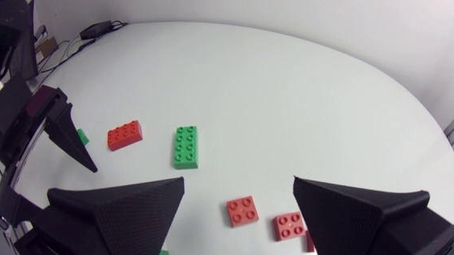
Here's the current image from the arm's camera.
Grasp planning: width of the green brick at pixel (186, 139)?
about 3.4 centimeters

